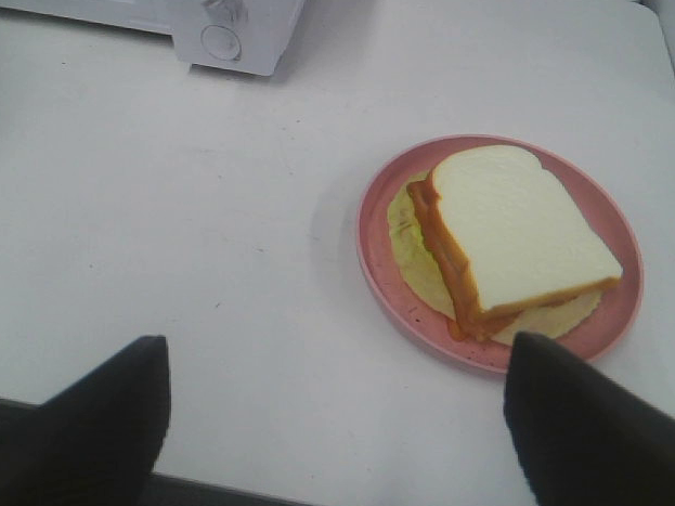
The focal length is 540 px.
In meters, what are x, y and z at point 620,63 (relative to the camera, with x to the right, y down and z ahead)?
(0.296, -0.199, 0.564)

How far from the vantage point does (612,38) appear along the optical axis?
587mm

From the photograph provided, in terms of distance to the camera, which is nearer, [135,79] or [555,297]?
[555,297]

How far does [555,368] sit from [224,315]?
31.1 cm

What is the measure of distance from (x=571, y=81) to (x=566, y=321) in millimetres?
292

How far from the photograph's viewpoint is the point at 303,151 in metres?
0.476

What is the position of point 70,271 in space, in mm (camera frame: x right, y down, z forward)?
(-195, 13, 401)

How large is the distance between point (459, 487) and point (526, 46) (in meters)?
0.451

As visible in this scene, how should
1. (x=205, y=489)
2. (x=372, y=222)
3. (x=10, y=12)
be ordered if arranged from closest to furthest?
(x=205, y=489) < (x=372, y=222) < (x=10, y=12)

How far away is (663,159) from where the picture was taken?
1.611ft

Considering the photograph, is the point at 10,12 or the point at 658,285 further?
the point at 10,12

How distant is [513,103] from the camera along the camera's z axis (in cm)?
52.3

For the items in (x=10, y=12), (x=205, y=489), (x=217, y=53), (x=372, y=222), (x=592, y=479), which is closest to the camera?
(x=592, y=479)

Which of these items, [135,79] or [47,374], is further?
[135,79]

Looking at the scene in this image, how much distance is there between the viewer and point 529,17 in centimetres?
60.0

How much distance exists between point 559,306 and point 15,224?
405 mm

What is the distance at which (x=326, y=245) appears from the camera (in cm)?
42.2

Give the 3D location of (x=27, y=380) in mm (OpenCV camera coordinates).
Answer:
(-201, 83, 358)

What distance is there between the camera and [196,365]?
366mm

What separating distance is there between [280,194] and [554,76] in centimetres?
31.5

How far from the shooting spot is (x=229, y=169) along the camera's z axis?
46.0cm

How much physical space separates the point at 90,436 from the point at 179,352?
0.975ft

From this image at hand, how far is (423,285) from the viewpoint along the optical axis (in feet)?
1.260
